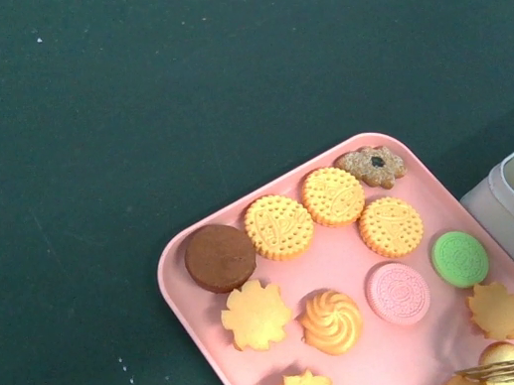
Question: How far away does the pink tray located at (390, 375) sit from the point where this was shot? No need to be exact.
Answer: 28 cm

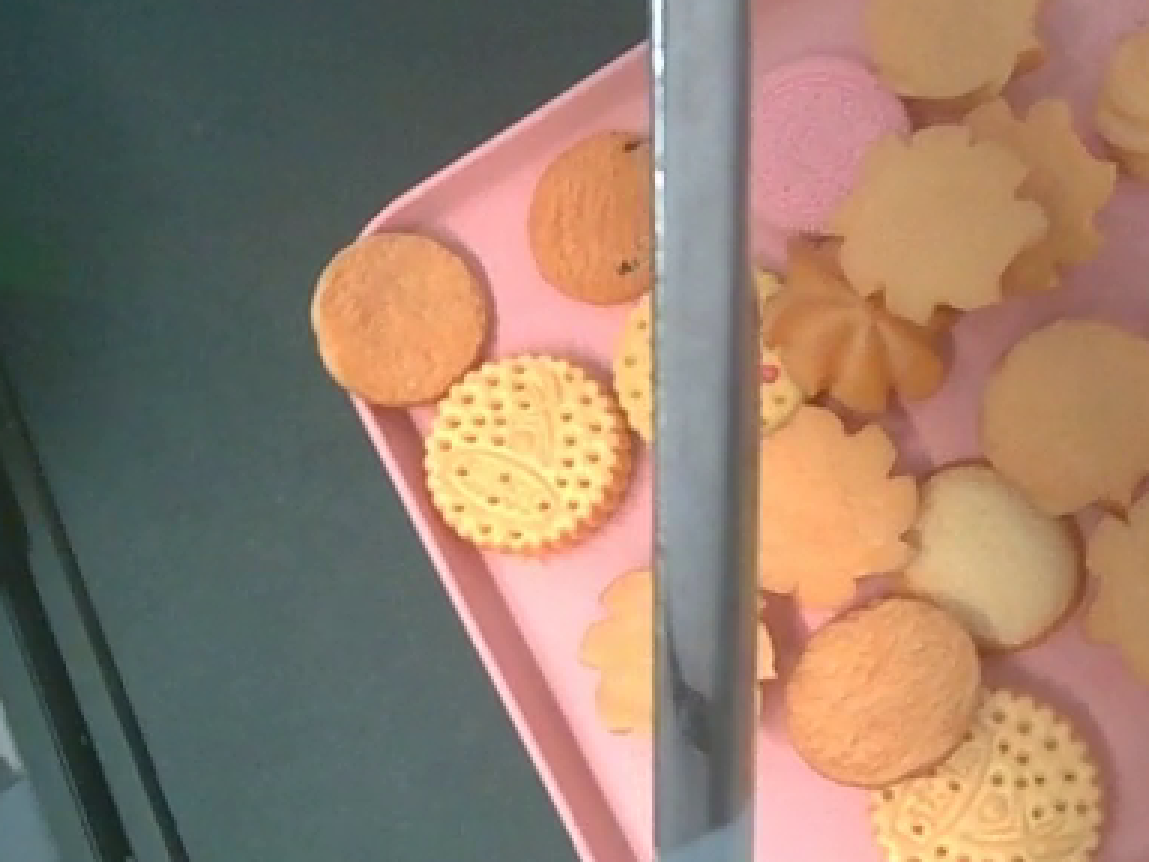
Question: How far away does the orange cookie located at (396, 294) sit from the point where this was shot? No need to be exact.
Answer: 31 cm

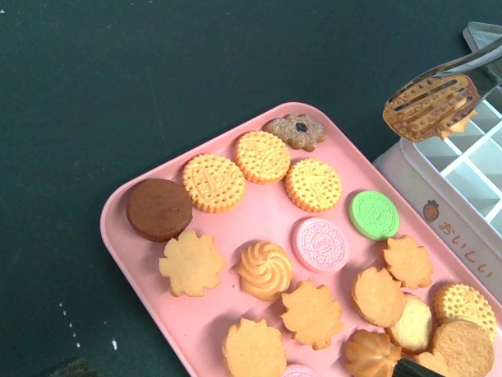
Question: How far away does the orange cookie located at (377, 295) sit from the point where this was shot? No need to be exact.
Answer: 25 cm

